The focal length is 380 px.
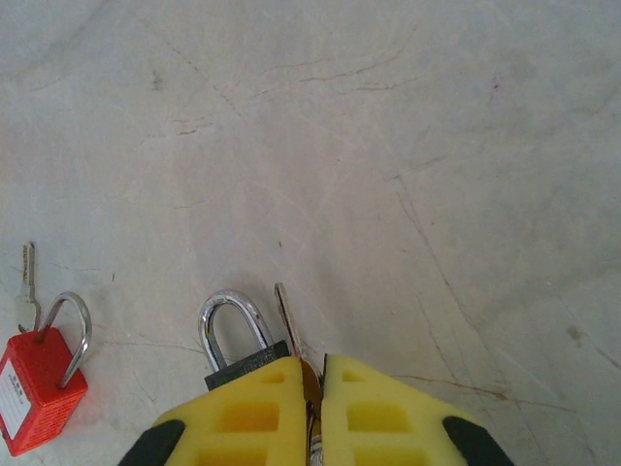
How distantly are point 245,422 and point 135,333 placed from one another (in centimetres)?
10.6

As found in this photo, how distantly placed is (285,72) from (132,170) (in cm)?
8.0

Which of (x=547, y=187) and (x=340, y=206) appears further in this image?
(x=340, y=206)

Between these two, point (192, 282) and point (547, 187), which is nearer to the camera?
point (547, 187)

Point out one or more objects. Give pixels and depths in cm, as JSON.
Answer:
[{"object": "small black padlock", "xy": [236, 342], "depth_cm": 13.0}, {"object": "thin key", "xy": [288, 320], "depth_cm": 11.7}]

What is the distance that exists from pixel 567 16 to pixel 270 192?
8.5 cm

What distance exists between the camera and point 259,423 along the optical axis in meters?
0.071

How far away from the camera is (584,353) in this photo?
0.080 m

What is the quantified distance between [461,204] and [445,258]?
14 mm

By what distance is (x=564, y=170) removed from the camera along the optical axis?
3.20 inches

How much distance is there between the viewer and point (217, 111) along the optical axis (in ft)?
0.430

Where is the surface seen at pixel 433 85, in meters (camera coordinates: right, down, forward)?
(0.032, -0.037, 0.094)

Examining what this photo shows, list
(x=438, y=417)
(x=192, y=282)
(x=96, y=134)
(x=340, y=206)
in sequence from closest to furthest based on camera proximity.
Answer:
(x=438, y=417)
(x=340, y=206)
(x=192, y=282)
(x=96, y=134)

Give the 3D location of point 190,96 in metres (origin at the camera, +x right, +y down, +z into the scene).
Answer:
(-0.042, -0.050, 0.138)

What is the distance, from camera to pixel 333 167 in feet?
0.358

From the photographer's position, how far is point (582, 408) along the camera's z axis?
81mm

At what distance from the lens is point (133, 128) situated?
155 millimetres

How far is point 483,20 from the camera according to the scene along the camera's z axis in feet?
0.289
